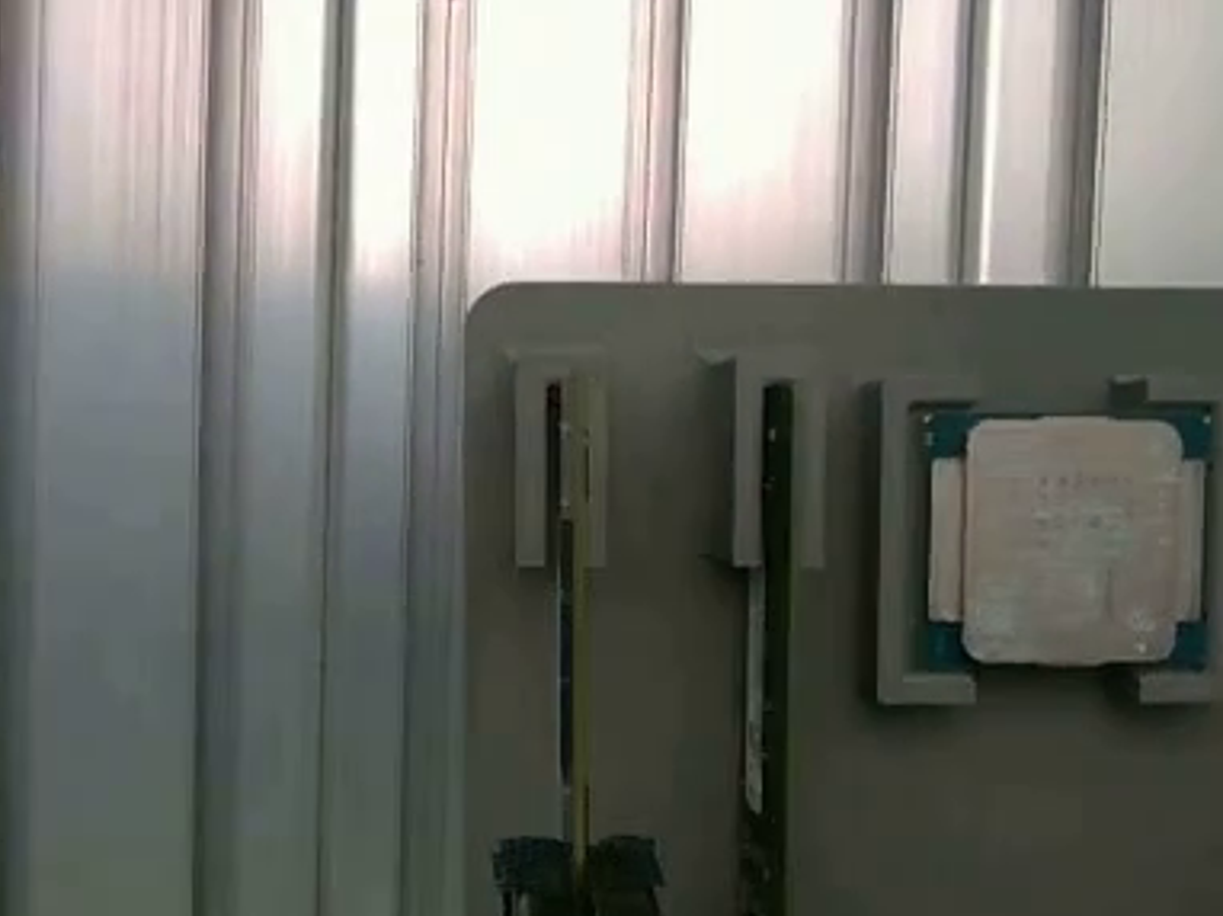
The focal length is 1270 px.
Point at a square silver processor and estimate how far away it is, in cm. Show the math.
Location: (1077, 558)
Endpoints: (933, 541), (1189, 541)
Size in pixels = 1189 - 933 = 256 px
Real size ≈ 4.6 cm
Distance = focal length × real size / size in pixels = 1270 × 4.6 / 256 = 22.8 cm
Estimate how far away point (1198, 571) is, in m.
0.22
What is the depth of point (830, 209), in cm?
23.9
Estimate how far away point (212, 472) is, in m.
0.24
